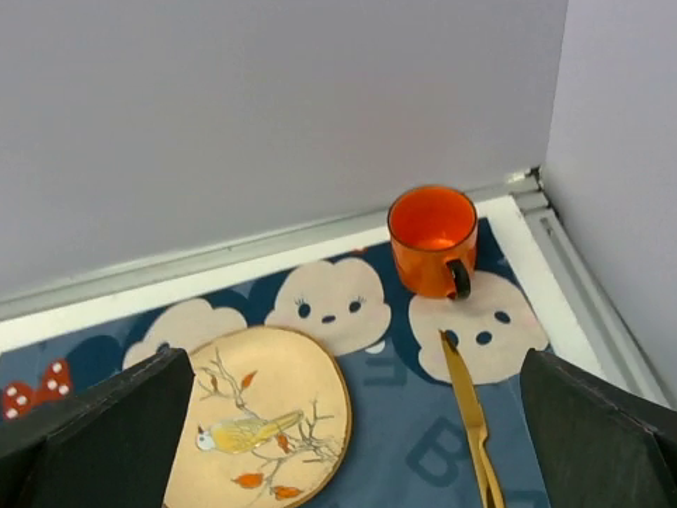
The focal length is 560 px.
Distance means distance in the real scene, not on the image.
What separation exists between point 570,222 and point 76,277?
1.977 ft

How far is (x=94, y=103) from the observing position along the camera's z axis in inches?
20.60

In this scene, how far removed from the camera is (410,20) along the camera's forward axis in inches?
20.31

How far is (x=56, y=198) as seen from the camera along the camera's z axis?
599 mm

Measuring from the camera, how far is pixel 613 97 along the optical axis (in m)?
0.49

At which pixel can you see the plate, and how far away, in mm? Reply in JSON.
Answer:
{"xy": [260, 425], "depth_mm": 513}

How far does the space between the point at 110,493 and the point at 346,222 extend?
1.937 feet

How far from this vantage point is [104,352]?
0.61m

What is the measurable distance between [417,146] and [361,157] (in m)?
0.07

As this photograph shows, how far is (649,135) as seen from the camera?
0.45m

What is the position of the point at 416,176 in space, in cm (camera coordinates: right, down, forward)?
(9.4, -9.3, 66.8)

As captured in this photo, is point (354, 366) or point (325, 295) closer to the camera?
point (354, 366)

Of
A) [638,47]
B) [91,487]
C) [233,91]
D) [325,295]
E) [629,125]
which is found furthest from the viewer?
[325,295]

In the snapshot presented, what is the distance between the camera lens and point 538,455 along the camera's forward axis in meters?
0.13

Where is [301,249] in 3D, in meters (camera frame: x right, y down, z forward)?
(-0.044, -0.005, 0.664)

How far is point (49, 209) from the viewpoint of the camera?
609 millimetres

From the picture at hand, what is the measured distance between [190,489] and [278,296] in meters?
0.22

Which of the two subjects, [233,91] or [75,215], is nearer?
[233,91]
